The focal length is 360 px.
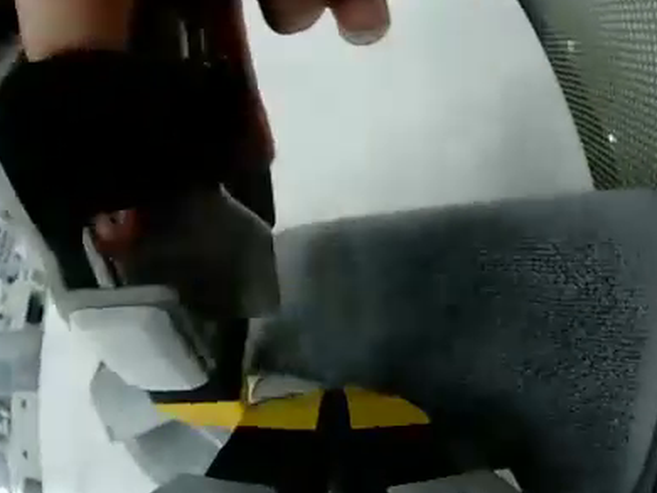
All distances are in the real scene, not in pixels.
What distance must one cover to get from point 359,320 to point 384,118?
10.1cm

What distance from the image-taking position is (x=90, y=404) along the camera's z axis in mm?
359

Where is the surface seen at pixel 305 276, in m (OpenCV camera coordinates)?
(-0.011, 0.014, 0.168)

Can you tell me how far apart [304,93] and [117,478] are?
0.407 metres

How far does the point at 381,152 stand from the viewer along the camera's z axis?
0.550 feet

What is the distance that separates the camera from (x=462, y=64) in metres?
0.150

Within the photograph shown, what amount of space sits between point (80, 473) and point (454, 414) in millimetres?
566

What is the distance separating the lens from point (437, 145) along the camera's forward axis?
0.148m

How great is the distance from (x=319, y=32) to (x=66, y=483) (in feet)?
2.598

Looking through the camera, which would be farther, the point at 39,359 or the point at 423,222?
the point at 39,359

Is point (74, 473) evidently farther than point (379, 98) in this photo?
Yes

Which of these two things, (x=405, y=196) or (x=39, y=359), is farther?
(x=39, y=359)

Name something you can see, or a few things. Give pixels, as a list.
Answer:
- towel [499,333]

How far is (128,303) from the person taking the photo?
52 millimetres

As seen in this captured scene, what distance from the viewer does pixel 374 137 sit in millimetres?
173

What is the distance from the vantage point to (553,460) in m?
0.080

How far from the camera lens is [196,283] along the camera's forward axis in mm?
69

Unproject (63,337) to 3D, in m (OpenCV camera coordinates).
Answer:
(-0.527, 0.185, 0.551)
